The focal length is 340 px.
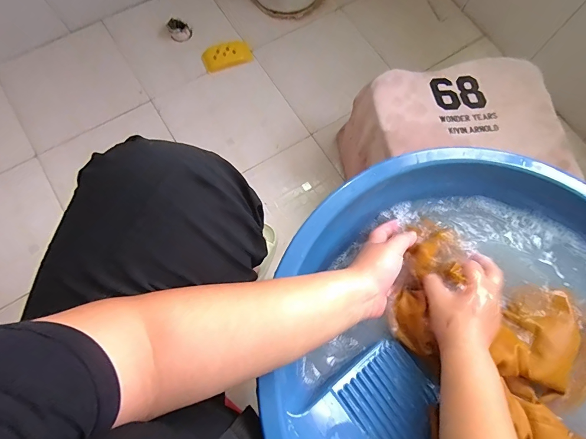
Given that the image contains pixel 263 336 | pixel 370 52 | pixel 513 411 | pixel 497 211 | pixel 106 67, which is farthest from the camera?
pixel 106 67

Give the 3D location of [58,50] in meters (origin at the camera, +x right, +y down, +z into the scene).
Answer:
(-0.653, -0.471, 0.973)

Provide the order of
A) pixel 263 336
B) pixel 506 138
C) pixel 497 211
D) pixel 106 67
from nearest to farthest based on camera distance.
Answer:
pixel 263 336
pixel 497 211
pixel 506 138
pixel 106 67

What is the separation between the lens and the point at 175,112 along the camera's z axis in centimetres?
89.4

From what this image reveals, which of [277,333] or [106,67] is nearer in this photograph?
[277,333]

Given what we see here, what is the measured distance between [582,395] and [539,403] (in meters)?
0.06

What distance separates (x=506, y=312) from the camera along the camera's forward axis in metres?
0.43

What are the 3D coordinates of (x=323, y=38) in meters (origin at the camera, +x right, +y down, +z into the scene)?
(0.084, -0.502, 0.957)

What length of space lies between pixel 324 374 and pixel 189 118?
28.21 inches

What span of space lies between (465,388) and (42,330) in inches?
13.73

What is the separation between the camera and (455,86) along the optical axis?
686 mm

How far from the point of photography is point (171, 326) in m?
0.26

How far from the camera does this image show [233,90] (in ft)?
3.00

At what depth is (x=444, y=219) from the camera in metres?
0.46

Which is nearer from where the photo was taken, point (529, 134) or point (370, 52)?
point (529, 134)

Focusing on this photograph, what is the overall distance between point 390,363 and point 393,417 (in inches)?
2.20

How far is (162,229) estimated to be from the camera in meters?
0.30

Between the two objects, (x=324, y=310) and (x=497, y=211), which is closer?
(x=324, y=310)

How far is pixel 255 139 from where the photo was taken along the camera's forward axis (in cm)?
87.6

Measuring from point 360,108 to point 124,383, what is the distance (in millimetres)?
641

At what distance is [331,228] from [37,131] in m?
1.11

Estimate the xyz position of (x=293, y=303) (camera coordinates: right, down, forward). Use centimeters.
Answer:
(0.0, 7.5, 30.9)

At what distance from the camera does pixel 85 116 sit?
1.14 meters
